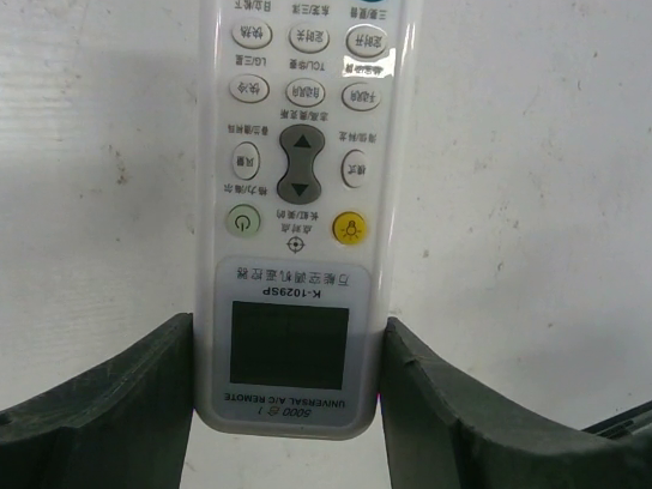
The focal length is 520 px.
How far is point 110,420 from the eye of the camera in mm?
78

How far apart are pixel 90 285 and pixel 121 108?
86 mm

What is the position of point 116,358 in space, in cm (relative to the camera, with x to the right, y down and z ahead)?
(-4.3, 2.3, 10.3)

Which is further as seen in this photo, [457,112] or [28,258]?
[457,112]

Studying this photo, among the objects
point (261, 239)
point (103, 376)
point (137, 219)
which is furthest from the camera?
point (137, 219)

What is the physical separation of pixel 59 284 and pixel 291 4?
0.623ft

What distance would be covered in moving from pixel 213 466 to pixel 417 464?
240mm

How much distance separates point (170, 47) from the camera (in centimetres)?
25.2

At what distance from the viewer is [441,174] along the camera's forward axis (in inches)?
13.98

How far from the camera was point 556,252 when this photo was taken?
43.4 centimetres

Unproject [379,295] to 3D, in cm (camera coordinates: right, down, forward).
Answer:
(1.3, 1.3, 12.7)

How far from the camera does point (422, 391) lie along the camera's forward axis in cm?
9.0

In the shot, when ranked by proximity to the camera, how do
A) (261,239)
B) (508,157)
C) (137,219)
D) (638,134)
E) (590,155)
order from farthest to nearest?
1. (638,134)
2. (590,155)
3. (508,157)
4. (137,219)
5. (261,239)

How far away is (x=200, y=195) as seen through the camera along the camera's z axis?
0.390 feet

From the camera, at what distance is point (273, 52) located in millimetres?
112

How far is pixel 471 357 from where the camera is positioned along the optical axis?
40.0cm

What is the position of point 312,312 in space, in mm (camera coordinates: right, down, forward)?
(-3, 17, 126)

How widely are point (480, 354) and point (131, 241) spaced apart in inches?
10.92

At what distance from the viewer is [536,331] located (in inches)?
17.23

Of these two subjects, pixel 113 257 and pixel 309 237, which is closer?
pixel 309 237

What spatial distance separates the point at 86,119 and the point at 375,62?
0.173m

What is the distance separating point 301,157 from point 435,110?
24.8 centimetres

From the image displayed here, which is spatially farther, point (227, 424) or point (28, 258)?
point (28, 258)
